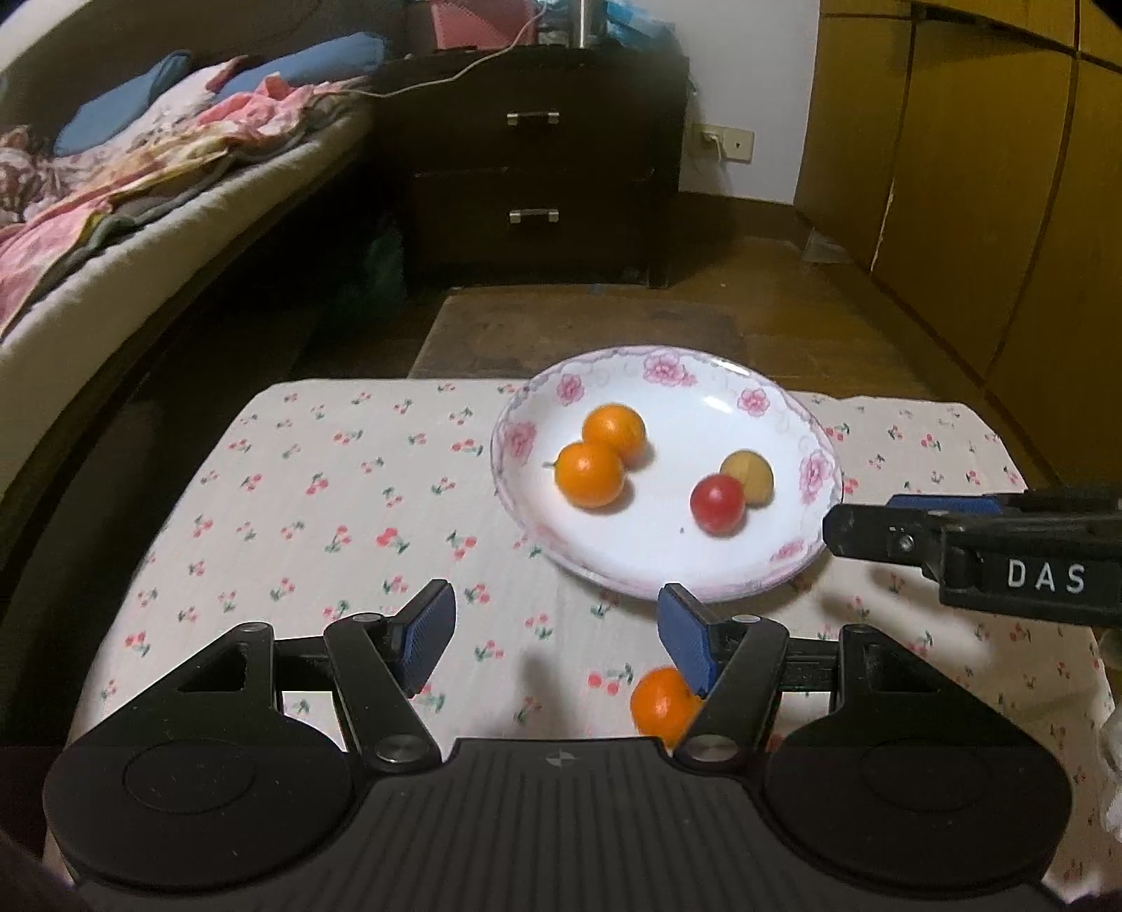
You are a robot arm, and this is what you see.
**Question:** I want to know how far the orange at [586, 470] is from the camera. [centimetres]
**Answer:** 25.6 centimetres.

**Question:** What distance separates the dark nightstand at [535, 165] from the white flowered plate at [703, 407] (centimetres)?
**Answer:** 75.5 centimetres.

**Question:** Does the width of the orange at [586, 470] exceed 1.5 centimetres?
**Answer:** Yes.

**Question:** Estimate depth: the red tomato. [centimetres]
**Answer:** 24.7 centimetres.

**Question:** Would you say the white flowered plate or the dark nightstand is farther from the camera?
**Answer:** The dark nightstand.

